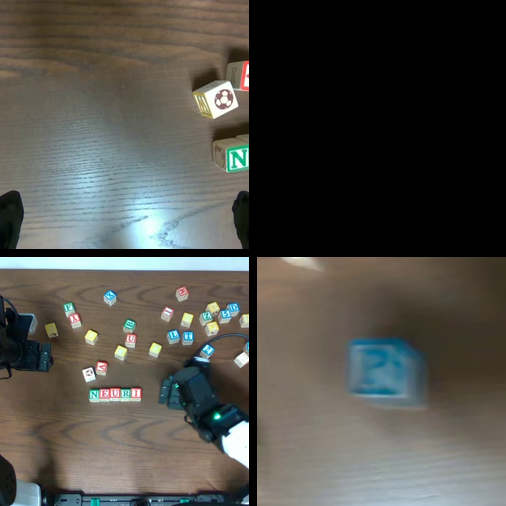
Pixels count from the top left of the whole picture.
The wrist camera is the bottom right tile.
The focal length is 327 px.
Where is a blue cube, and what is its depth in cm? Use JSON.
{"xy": [386, 371], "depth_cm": 17.1}
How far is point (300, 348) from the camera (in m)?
0.214
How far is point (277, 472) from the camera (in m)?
0.205
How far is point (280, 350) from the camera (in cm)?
21.7
